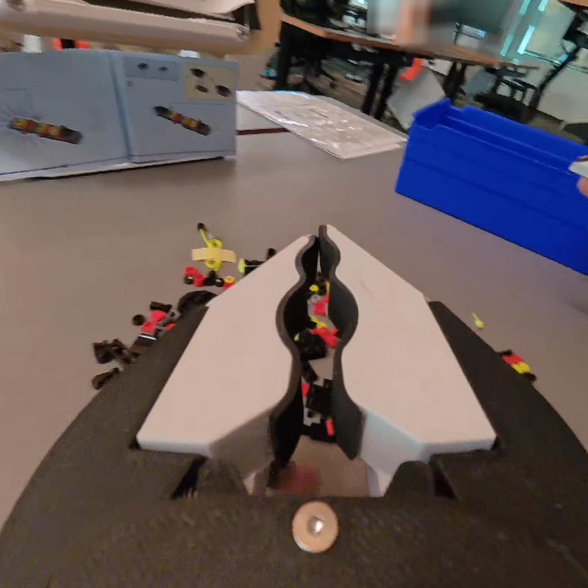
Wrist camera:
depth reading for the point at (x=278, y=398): 73 mm.
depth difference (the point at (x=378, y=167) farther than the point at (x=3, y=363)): 346 mm.
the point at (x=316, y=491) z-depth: 197 mm.
